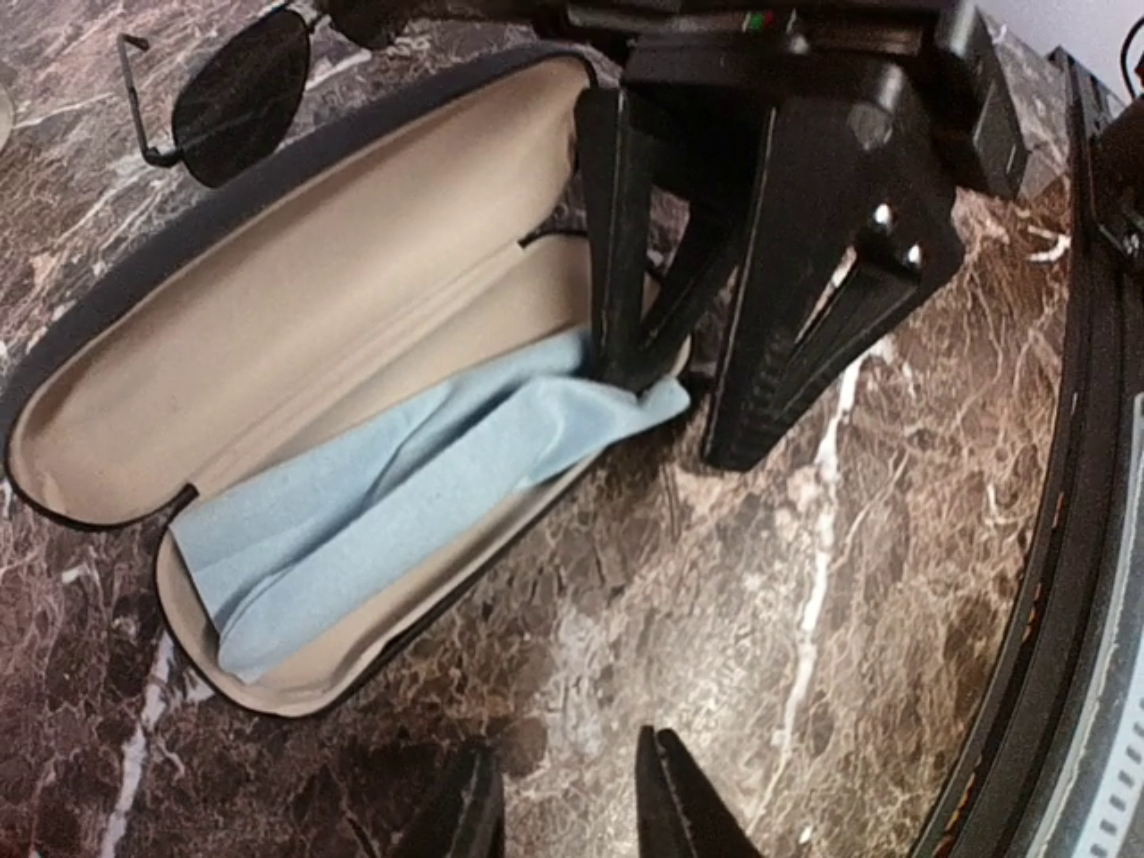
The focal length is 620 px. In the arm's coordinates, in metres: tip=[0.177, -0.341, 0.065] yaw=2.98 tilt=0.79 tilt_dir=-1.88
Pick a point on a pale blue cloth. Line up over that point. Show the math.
Pale blue cloth: at (315, 535)
Spot straight below the gripper: (538, 721)
Error right in the image ≈ -0.051 m
Error up in the image ≈ 0.042 m
Image right, in the arm's axes = (cos(yaw), sin(yaw)) = (cos(2.98), sin(2.98)) = (-0.987, 0.161)
Image up, in the arm's axes = (-sin(yaw), cos(yaw)) = (-0.161, -0.987)
Move = error right × image right + error up × image up = -0.051 × (-0.987, 0.161) + 0.042 × (-0.161, -0.987) = (0.044, -0.050) m
New position = tip + move = (0.177, -0.341) + (0.044, -0.050) = (0.221, -0.391) m
Distance to move = √(0.044² + (-0.050)²) = 0.067 m
Lined up before moving (within 0.02 m)? 0.067 ≥ 0.02, so no
